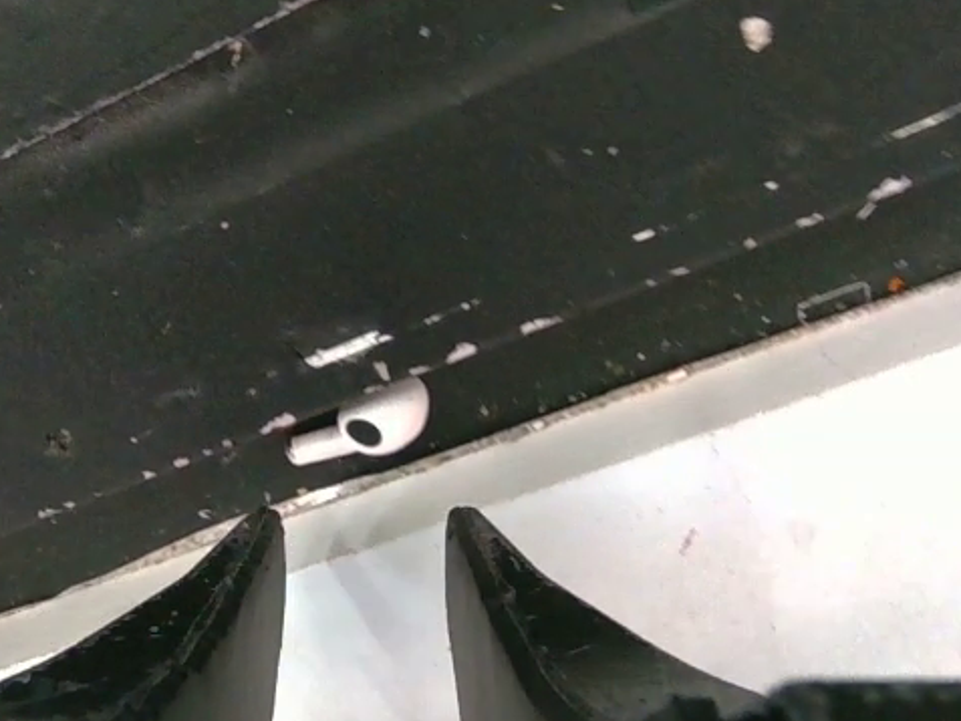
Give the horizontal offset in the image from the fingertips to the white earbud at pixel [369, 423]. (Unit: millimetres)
2 millimeters right

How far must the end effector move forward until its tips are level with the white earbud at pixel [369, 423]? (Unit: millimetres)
around 20 millimeters

